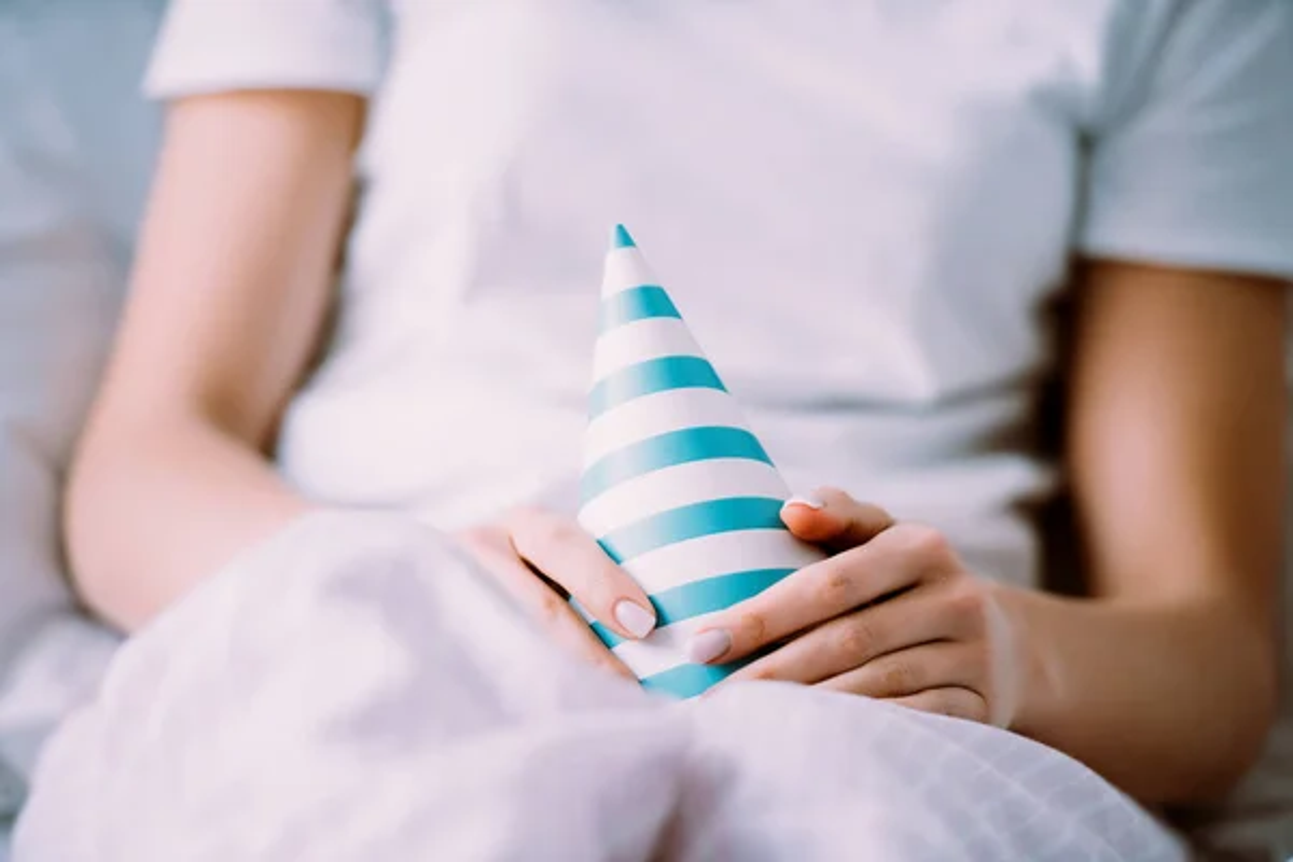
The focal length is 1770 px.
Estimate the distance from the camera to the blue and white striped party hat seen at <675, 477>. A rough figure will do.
Maybe 569mm.
